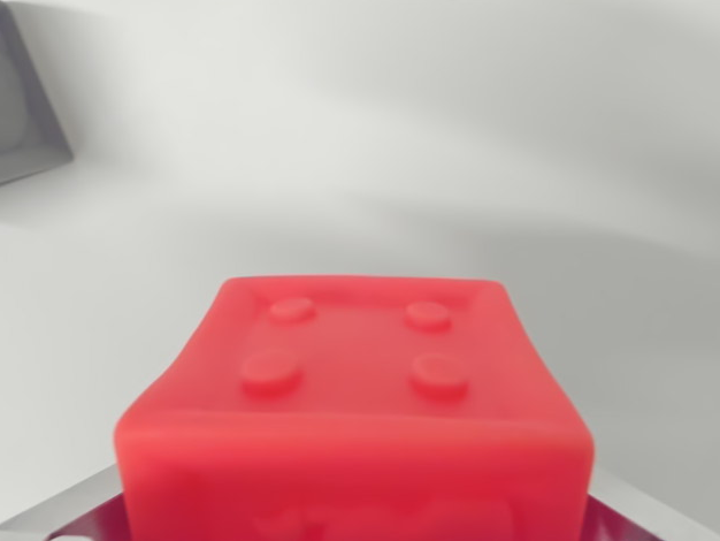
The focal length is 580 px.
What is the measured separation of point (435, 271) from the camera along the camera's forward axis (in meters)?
0.209

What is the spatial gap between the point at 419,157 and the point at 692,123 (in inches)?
3.61

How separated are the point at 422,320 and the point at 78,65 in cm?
16.0

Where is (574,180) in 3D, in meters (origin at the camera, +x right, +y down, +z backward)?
(0.074, -0.031, -0.200)

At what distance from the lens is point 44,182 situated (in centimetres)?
20.3

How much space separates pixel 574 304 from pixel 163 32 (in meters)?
0.168

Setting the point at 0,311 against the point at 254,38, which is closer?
the point at 254,38

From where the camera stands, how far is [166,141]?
19.8 cm

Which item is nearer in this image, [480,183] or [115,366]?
[480,183]

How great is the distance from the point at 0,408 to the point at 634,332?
0.241 m

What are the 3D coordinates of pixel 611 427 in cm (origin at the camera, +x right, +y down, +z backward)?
(9.8, 6.1, -22.5)

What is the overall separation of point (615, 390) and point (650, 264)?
0.165 feet

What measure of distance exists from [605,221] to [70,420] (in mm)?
212

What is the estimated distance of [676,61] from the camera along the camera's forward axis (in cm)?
18.9

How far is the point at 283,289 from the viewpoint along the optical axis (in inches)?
4.07

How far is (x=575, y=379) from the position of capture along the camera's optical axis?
220 millimetres

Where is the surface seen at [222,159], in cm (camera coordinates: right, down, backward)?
(-4.7, -3.8, -20.0)

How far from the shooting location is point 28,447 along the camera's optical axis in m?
0.231

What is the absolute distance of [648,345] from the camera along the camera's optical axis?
8.50 inches

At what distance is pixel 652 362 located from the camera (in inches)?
8.57

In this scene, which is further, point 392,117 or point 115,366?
point 115,366
